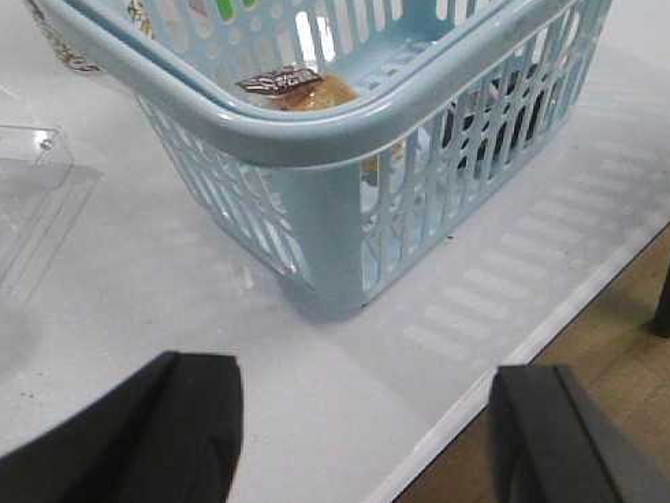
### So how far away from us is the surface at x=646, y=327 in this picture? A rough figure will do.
1234mm

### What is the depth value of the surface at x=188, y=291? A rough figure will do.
445mm

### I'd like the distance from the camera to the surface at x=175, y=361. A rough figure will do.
112mm

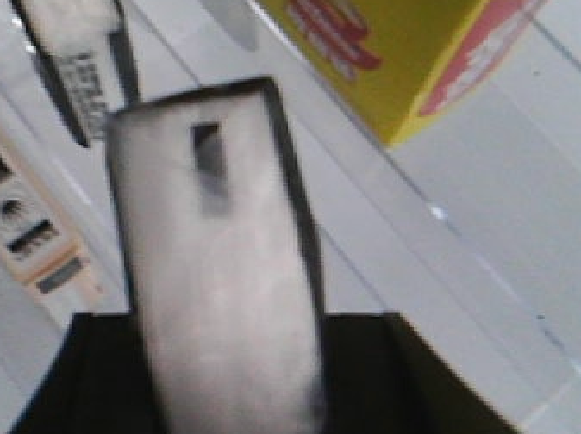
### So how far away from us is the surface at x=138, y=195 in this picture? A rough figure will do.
96mm

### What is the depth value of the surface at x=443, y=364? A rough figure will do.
103mm

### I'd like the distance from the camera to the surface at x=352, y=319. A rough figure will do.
115mm

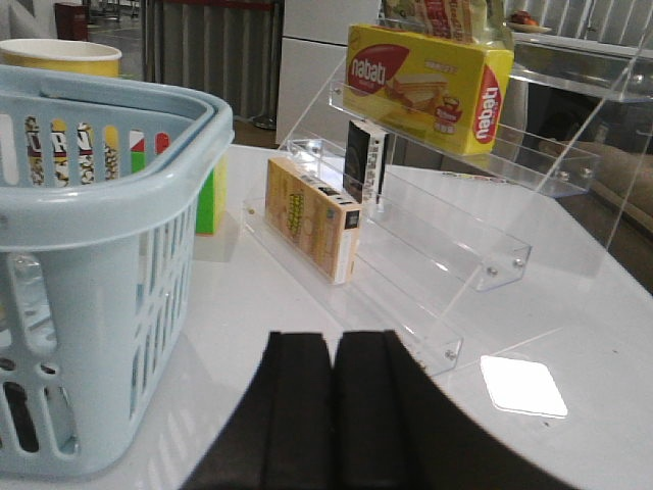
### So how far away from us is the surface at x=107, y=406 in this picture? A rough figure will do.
260mm

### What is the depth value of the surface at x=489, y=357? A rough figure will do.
430mm

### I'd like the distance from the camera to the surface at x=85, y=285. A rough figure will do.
209mm

